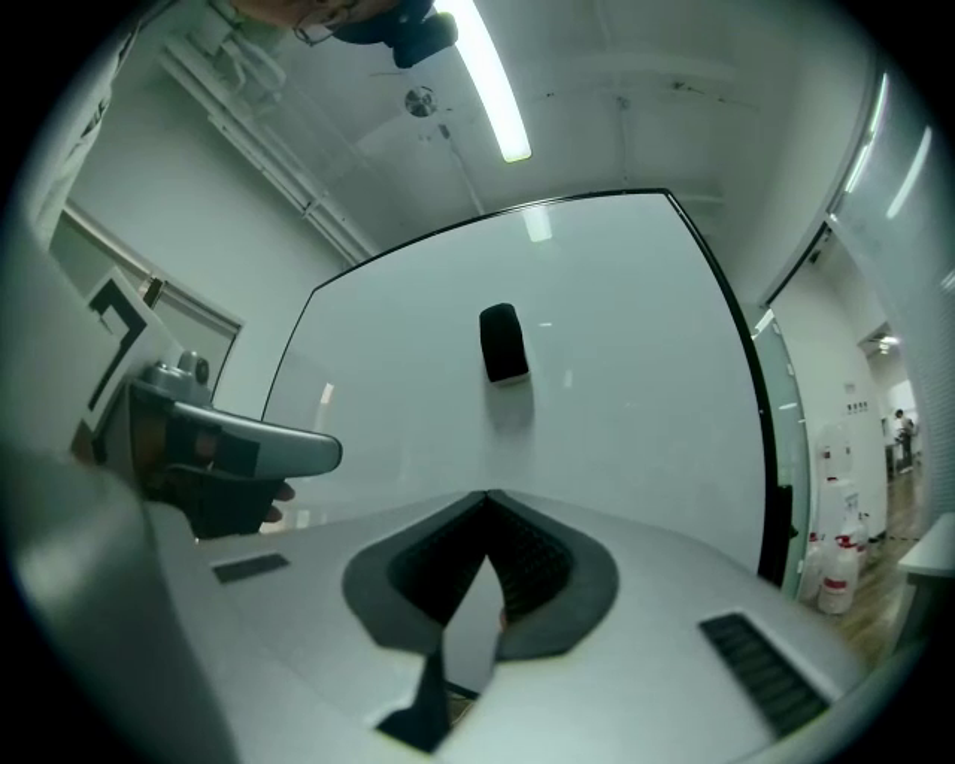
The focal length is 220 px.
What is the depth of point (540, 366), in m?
0.29
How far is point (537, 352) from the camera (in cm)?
29.6
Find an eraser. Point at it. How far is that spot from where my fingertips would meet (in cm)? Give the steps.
Where the fingertips would meet: at (467, 486), depth ≈ 10.7 cm
Eraser: at (503, 343), depth ≈ 28.0 cm
Forward = object depth − fingertip depth = 28.0 − 10.7 = 17.3 cm
Right of the fingertips ≈ 3.5 cm
Down from the fingertips ≈ -9.9 cm
Distance = √(forward² + right² + down²) = √(17.3² + 3.5² + (-9.9)²) = 20.2 cm
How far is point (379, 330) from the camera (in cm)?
44.7
